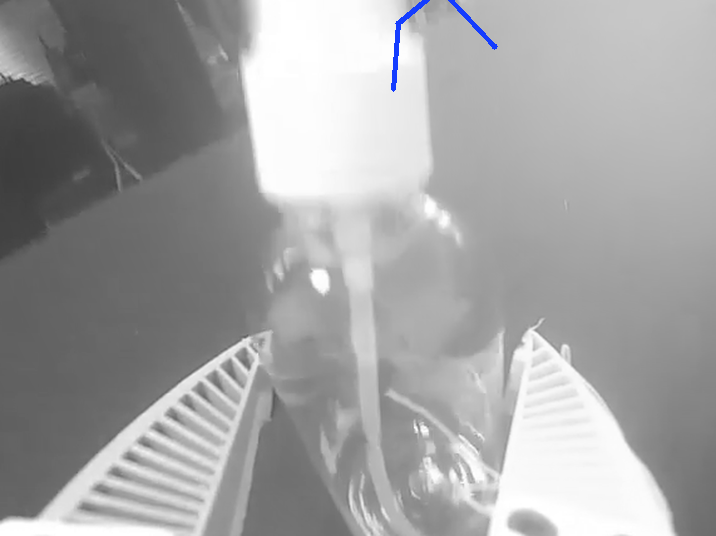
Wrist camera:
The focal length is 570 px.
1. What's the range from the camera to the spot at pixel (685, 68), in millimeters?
274 millimetres
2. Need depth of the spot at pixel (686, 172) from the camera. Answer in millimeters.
223 millimetres
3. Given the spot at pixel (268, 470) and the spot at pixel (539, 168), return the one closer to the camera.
the spot at pixel (268, 470)
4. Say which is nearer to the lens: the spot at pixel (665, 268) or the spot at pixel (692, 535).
the spot at pixel (692, 535)
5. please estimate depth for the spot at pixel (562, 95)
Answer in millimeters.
289 millimetres
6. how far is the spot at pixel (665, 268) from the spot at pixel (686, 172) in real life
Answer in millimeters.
53 millimetres
